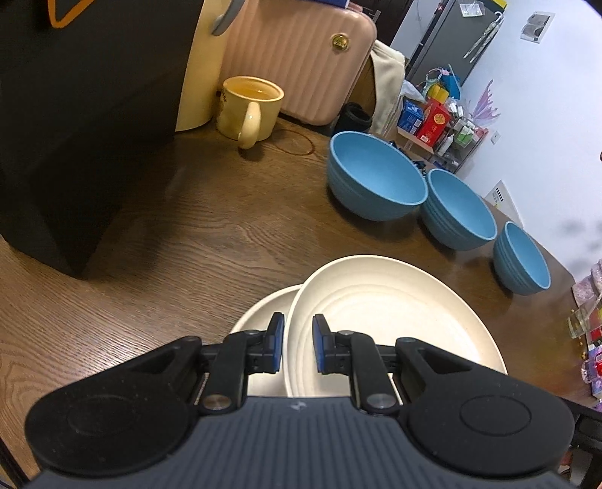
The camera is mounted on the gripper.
Prompt: Please tell me the depth of the surface at (344, 283) as seen from the camera. Reply in plain English.
Response: Roughly 7.7 in.

Prompt: What's the z-distance of the surface at (72, 348) from the camera? Reply in plain English.
Response: 6.8 in, roughly.

Prompt: Please report the distance between the lens and the surface at (178, 239). Reply in plain English.
Response: 10.8 in from the camera.

Prompt: Which is closest to the camera between the surface at (253, 69) and the surface at (243, 353)? Reply in plain English.
Response: Should be the surface at (243, 353).

Prompt: Which one is farther, camera-wise: the surface at (185, 216) or the surface at (128, 84)? Reply in plain English.
Response: The surface at (185, 216) is more distant.

Prompt: Measure the surface at (243, 353) to the surface at (128, 84), straight line. Reply in plain English.
Response: Close to 9.6 in.

